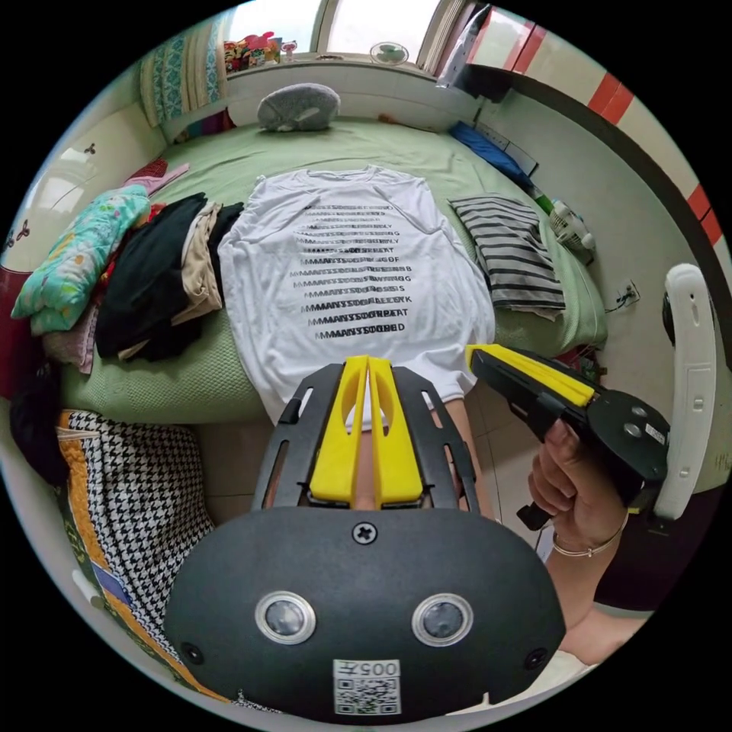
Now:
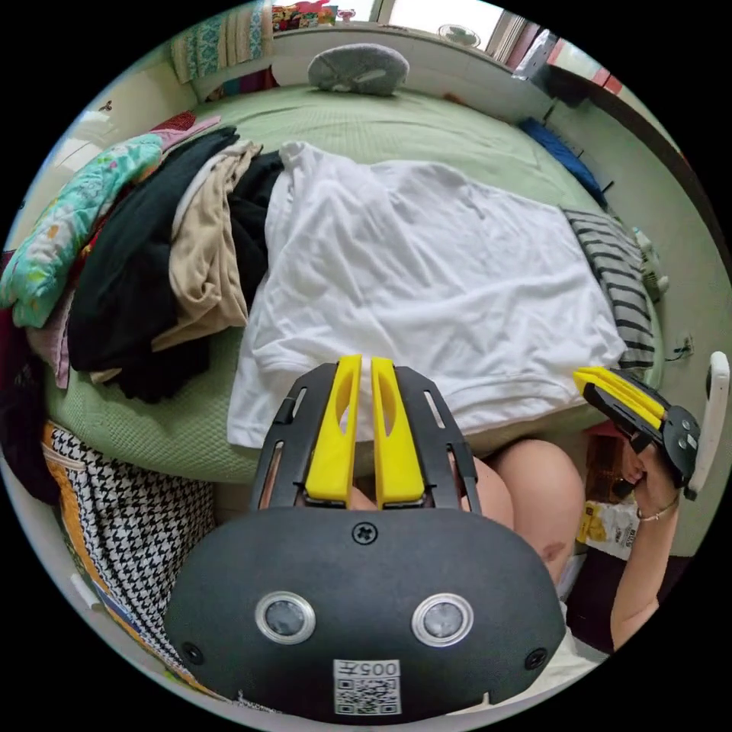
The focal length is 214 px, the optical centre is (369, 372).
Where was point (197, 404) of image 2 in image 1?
[194, 357]
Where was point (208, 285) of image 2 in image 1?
[202, 288]
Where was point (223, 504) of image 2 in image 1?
[214, 488]
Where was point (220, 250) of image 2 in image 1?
[207, 272]
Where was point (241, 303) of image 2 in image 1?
[218, 297]
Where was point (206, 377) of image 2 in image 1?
[199, 341]
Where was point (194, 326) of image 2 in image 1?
[195, 310]
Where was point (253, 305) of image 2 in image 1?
[224, 299]
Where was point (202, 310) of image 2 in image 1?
[199, 300]
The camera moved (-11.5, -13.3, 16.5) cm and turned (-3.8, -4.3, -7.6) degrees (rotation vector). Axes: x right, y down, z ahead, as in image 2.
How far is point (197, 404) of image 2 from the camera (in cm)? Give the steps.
In image 1: (194, 357)
Lens distortion: too large to triangulate
Depth by eye ≈ 19.5 cm
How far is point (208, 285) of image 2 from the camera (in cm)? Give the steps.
In image 1: (202, 288)
Lens distortion: too large to triangulate
Depth by eye ≈ 14.2 cm
